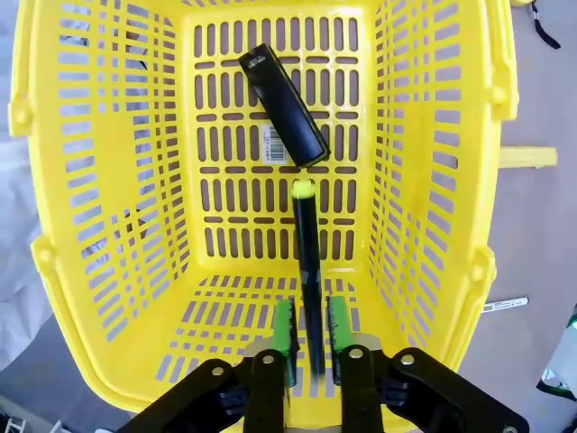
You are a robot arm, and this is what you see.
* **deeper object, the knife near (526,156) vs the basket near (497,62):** knife
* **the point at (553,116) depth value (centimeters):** 27.6
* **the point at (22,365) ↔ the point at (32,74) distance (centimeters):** 303.3
